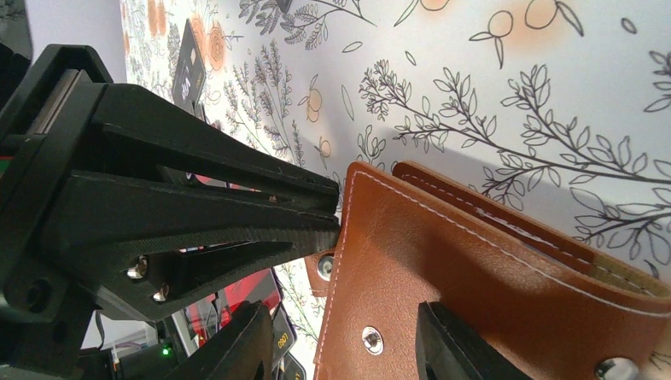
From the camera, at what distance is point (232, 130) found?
22.8 centimetres

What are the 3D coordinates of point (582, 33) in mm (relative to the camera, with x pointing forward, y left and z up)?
(70, -48, 31)

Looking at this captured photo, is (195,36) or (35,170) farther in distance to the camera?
(195,36)

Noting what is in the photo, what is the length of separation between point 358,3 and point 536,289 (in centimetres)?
10.1

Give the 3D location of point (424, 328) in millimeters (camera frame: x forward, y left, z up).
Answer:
(87, -21, -33)

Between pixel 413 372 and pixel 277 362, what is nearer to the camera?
pixel 413 372

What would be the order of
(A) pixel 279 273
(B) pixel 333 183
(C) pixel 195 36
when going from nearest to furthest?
1. (B) pixel 333 183
2. (A) pixel 279 273
3. (C) pixel 195 36

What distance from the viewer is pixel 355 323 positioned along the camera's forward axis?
0.390 ft

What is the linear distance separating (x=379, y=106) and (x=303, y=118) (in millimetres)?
48

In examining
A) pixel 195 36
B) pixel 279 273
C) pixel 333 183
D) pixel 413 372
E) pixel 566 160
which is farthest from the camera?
pixel 195 36

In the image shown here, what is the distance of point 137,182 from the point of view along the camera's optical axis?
0.332 feet

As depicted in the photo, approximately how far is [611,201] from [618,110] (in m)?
0.018

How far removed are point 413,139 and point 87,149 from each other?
0.309 feet

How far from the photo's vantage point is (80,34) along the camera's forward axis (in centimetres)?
52.3

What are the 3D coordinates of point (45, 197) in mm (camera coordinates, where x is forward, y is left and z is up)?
(91, 72, -2)

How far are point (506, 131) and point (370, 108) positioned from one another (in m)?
0.049

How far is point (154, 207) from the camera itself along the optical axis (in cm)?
9.9

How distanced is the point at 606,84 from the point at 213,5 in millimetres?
222

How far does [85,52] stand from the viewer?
0.421 feet

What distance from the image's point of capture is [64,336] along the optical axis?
118mm

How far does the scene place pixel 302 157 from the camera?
0.165 meters

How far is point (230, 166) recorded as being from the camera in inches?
4.53

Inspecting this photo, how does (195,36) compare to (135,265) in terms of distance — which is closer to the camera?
(135,265)
